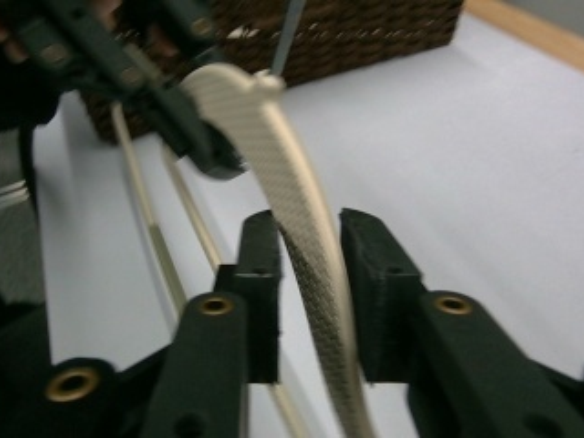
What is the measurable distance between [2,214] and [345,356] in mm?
1357

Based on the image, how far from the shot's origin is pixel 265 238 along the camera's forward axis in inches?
3.68

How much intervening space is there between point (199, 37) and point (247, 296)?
112 mm

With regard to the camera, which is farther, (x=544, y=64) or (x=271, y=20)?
(x=544, y=64)

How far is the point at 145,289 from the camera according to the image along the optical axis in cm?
25.1

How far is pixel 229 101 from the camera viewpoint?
0.432 feet

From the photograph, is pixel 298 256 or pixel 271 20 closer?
pixel 298 256

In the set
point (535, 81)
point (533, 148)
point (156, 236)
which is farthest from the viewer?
point (535, 81)

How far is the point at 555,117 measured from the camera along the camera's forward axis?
347 millimetres

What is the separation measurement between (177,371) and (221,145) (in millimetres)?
100

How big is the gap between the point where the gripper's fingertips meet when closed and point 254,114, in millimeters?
39

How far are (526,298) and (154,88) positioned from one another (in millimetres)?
233

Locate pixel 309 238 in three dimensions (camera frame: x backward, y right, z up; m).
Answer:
(-0.093, 0.004, -0.004)

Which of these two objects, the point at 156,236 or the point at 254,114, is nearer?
the point at 254,114

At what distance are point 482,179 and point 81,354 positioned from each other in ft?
0.98

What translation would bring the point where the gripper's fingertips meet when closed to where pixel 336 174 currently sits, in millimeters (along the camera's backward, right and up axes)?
(-200, 31, 41)

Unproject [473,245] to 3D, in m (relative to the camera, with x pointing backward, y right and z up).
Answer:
(-0.265, 0.119, -0.017)

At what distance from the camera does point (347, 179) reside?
12.13 inches

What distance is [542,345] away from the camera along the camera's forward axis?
0.22m

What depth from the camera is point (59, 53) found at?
119mm

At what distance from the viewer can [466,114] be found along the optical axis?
13.99 inches

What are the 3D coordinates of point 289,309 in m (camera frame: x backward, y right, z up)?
(-0.240, -0.002, -0.055)

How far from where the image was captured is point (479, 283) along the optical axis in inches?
9.70

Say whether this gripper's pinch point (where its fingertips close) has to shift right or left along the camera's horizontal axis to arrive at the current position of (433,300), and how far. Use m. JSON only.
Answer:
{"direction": "right", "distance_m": 0.022}

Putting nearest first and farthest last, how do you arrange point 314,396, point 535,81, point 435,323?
1. point 435,323
2. point 314,396
3. point 535,81

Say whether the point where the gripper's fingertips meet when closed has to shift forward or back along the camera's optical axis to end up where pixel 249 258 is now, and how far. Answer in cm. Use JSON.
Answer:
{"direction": "back", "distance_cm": 2.9}

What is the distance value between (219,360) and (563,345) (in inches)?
9.16
